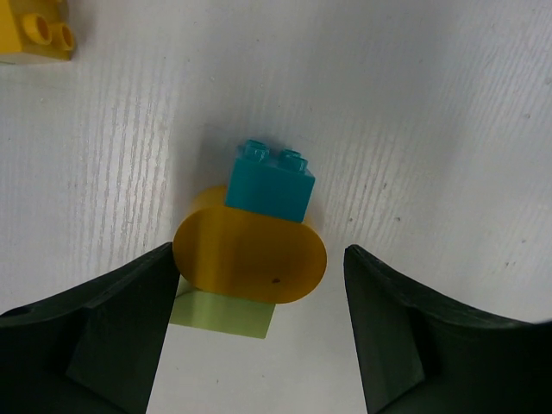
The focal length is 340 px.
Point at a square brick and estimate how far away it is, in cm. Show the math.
Location: (269, 183)
Edge pixels: (232, 171), (311, 190)
Span in the image = √((311 − 232)² + (190 − 171)²) = 81 px
True span ≈ 3.1 cm
Distance from the camera = focal length × true span / span in the image = 340 × 3.1 / 81 = 13.0 cm
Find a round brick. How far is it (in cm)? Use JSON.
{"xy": [251, 257], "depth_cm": 13.5}
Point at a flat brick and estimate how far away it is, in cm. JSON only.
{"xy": [226, 313], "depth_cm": 15.1}
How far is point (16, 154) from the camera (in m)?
0.143
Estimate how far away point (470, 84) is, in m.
0.151
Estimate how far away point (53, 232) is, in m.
0.156
